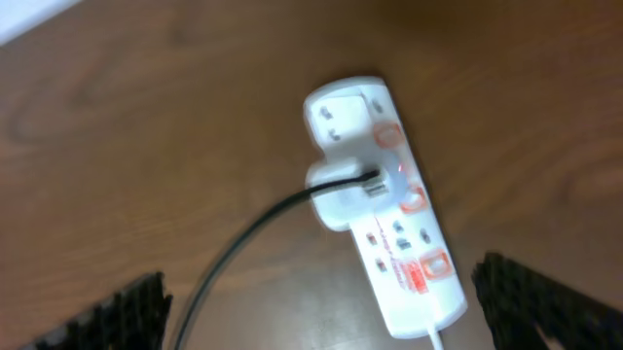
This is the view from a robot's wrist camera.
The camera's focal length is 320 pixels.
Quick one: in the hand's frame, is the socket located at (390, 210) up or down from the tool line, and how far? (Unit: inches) Down: 1.8 inches.
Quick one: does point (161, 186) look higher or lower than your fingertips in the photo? Higher.
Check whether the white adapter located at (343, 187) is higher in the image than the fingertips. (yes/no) Yes.
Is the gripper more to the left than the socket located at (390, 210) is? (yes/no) Yes.
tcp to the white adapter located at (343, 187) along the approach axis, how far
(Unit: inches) 5.0 inches.
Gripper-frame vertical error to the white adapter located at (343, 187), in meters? Down: 0.031 meters.
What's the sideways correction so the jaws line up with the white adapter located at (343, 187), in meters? Right: 0.024 meters.
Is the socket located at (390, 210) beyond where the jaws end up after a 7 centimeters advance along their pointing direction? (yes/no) Yes.
